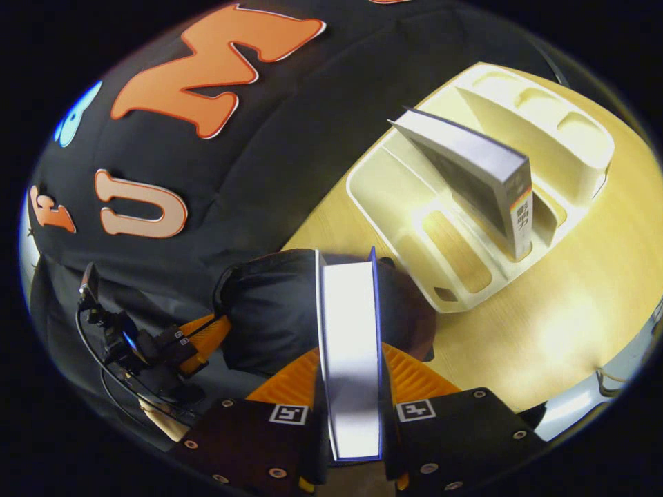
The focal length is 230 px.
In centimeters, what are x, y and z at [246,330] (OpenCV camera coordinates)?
(-12.6, 13.4, 28.6)

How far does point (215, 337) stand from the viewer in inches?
9.69

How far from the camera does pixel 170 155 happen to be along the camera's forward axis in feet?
1.076

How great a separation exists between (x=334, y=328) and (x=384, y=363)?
36mm

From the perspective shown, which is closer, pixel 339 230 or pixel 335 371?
pixel 335 371

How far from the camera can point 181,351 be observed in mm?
208

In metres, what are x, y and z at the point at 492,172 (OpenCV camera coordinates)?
(0.113, -0.063, 0.117)

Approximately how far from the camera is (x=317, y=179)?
0.570m

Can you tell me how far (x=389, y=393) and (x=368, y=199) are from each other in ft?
0.933

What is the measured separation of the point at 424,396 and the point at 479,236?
0.341m

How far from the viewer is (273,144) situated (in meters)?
0.421

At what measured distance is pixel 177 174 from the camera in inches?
14.71

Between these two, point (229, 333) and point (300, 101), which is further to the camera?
point (300, 101)

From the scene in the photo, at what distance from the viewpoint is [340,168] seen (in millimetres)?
571

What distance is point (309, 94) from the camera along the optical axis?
34.0cm

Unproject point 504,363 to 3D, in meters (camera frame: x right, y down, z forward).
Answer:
(0.288, 0.218, 0.234)

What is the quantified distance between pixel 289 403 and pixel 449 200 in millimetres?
408

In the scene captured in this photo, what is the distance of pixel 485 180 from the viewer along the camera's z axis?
0.140 meters

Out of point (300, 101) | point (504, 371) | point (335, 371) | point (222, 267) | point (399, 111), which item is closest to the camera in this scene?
point (335, 371)

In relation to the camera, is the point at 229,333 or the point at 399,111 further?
the point at 399,111

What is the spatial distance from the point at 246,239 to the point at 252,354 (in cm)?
43.8

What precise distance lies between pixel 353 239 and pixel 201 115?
0.484 metres

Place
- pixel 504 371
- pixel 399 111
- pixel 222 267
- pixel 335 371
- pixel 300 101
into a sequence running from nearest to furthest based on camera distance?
pixel 335 371, pixel 504 371, pixel 300 101, pixel 399 111, pixel 222 267
